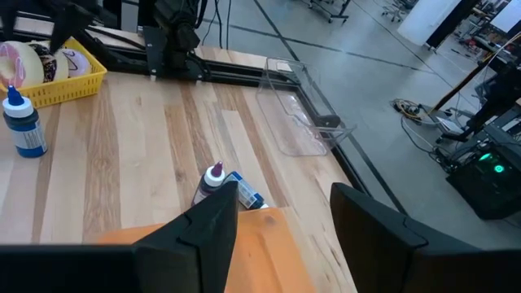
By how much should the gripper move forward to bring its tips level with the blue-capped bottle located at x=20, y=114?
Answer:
Approx. 23.4 cm.
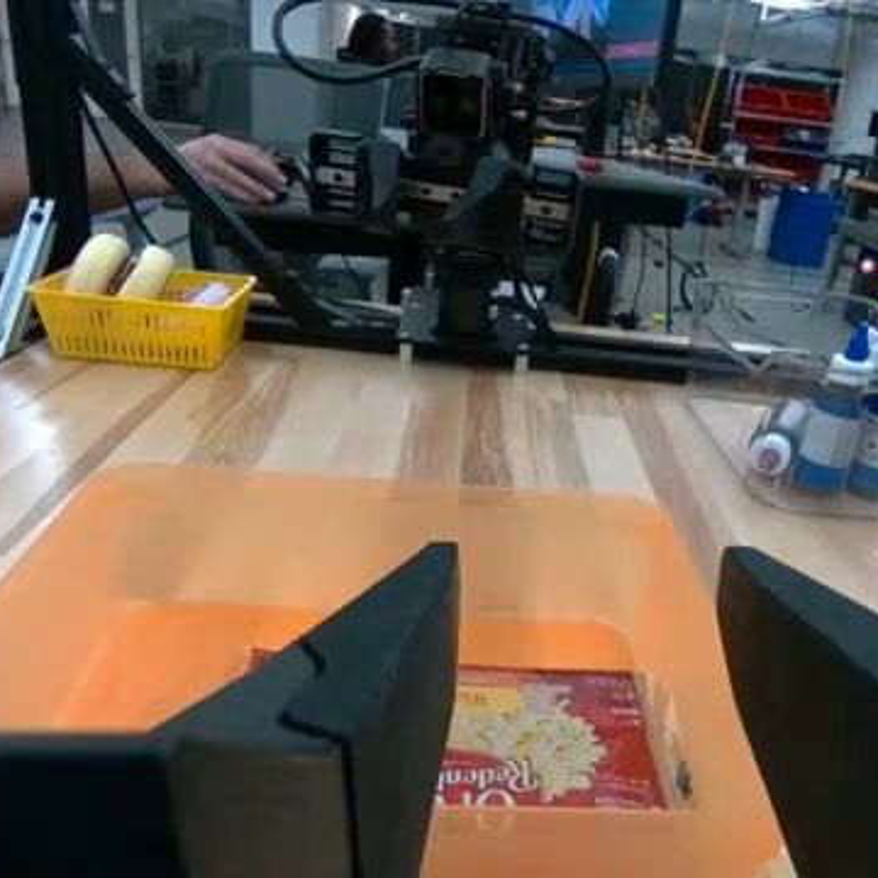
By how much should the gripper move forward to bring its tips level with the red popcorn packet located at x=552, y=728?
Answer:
Approx. 15.1 cm.
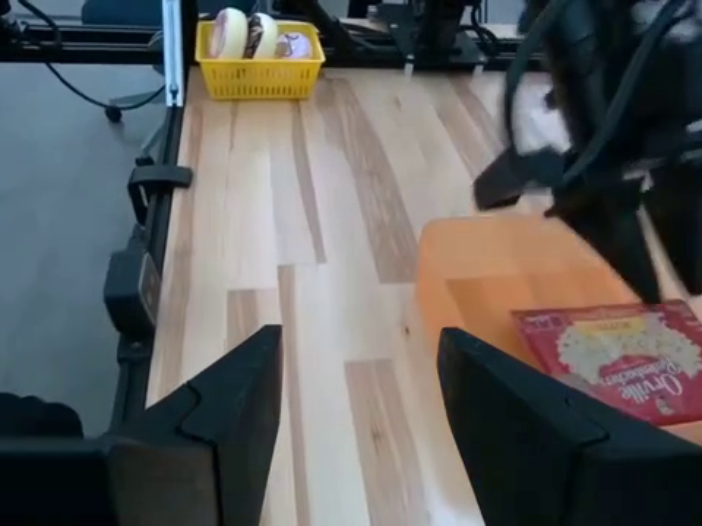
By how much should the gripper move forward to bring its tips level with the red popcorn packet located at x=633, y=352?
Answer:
Approx. 22.5 cm.
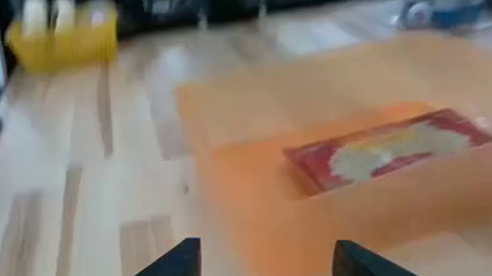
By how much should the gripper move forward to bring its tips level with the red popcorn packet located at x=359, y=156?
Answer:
Approx. 21.0 cm.
